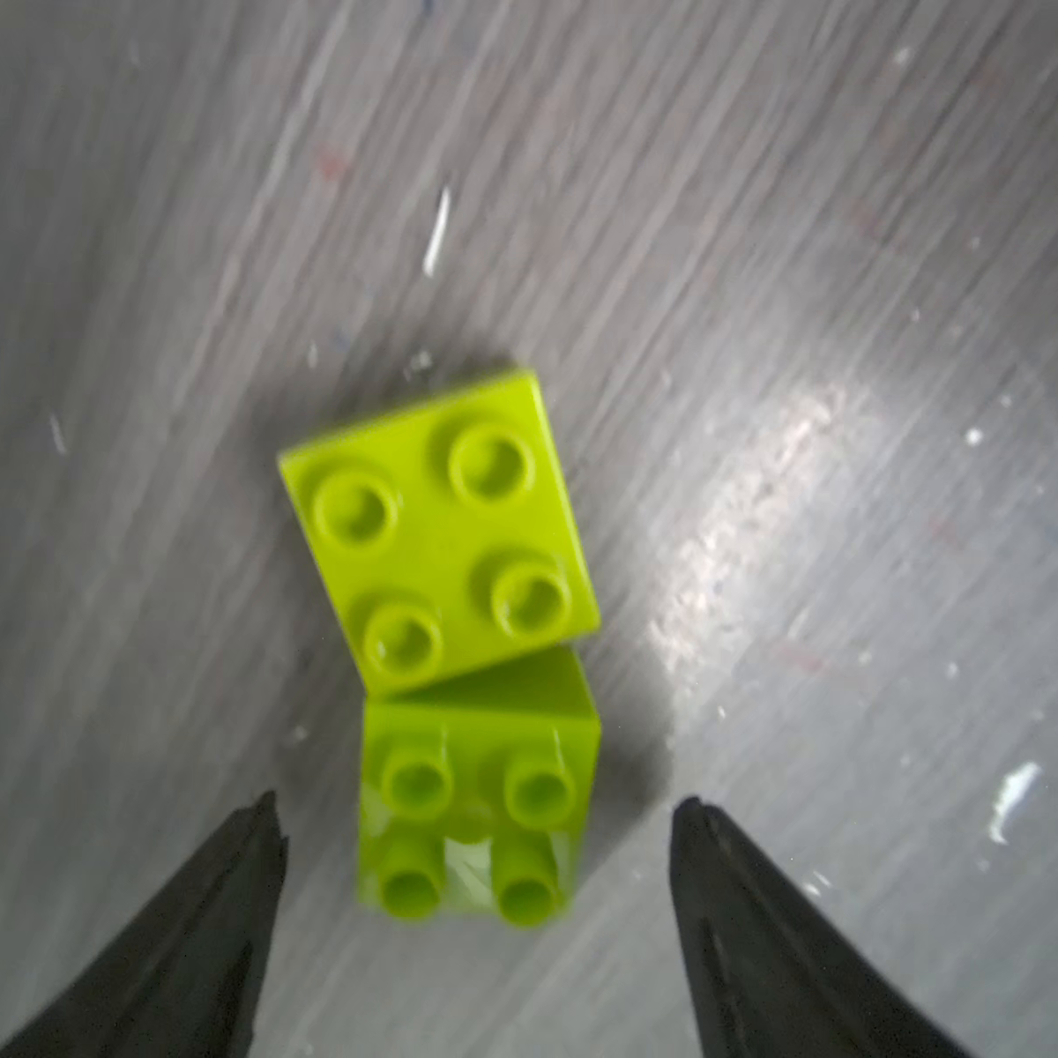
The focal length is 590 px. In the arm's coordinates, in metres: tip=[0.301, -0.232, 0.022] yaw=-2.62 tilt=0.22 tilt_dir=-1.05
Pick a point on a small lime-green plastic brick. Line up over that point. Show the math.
Small lime-green plastic brick: pixel (482, 714)
Going straight down, the gripper lands at: (465, 844)
Gap right in the picture: about 0.002 m
Gap up in the picture: about 0.030 m
Picture right, in the arm's axes = (cos(yaw), sin(yaw)) = (cos(-2.62), sin(-2.62)) = (-0.867, -0.498)
Picture up, in the arm's axes = (-sin(yaw), cos(yaw)) = (0.498, -0.867)
Move = gap right * picture right + gap up * picture up = 0.002 * (-0.867, -0.498) + 0.030 * (0.498, -0.867) = (0.013, -0.027) m
Goal = tip + move = (0.301, -0.232) + (0.013, -0.027) = (0.314, -0.259) m
Distance to move = sqrt(0.013^2 + (-0.027)^2) = 0.030 m
Lined up to begin with (within 0.02 m)? 0.030 >= 0.02, so no
